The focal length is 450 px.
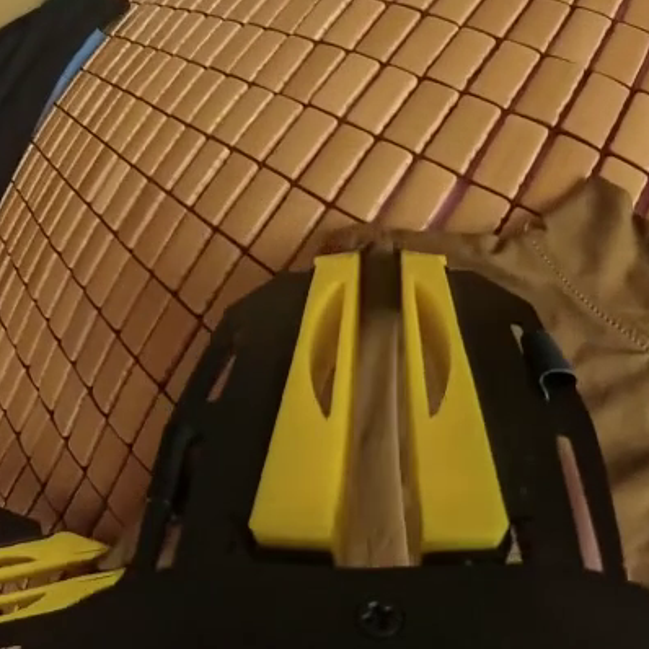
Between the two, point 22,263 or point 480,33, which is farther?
point 22,263

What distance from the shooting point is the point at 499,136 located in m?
0.191

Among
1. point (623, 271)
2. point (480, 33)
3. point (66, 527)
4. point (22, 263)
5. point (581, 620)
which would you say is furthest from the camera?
point (22, 263)

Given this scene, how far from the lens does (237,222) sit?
0.786 feet

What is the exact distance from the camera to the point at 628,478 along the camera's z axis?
0.474 ft

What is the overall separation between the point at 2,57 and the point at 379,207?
0.380 meters

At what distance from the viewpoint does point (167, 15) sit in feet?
1.072

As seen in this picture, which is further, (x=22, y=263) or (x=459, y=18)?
(x=22, y=263)

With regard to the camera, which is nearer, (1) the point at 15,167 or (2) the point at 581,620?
(2) the point at 581,620

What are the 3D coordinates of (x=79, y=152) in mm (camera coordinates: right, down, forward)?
(-204, -131, 328)

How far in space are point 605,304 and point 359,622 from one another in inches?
6.14

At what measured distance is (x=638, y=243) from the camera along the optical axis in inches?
6.13

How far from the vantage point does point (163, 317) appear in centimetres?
24.9

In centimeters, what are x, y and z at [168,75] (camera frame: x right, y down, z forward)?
(-12.1, -17.9, 29.9)

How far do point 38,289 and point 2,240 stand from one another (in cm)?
10.4

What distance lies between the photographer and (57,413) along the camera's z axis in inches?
11.04

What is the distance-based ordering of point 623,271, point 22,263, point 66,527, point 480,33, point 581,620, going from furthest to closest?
point 22,263, point 66,527, point 480,33, point 623,271, point 581,620

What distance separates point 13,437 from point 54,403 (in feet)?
0.202

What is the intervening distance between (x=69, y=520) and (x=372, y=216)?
0.862ft

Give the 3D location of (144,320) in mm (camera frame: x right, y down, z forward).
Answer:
(-104, 0, 255)

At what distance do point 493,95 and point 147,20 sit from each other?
0.328m

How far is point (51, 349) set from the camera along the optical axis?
29.5cm

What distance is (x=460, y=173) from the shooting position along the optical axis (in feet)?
0.643
